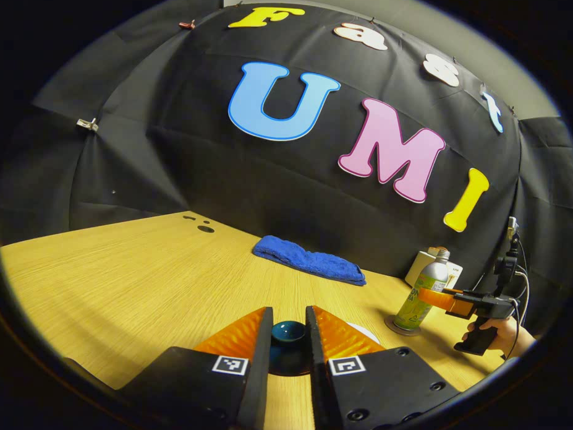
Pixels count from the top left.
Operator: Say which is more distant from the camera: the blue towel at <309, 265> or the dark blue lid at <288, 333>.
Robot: the blue towel
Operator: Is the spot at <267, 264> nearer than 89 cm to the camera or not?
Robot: yes
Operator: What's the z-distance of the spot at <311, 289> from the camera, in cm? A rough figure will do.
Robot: 38 cm
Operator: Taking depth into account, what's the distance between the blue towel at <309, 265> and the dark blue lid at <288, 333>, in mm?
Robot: 402 mm
